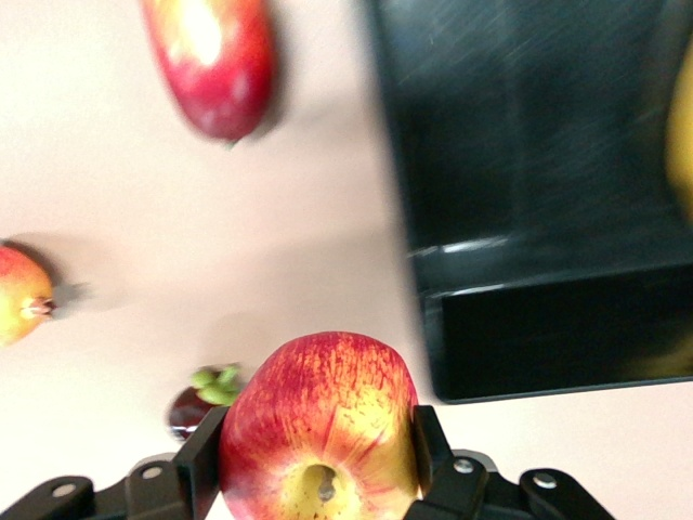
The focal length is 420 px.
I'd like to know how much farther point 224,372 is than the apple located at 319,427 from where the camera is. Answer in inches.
Approximately 9.8 in.

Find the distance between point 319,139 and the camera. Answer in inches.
Approximately 10.8 in.

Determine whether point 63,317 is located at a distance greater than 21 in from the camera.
No.

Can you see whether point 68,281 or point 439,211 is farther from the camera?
Point 68,281.

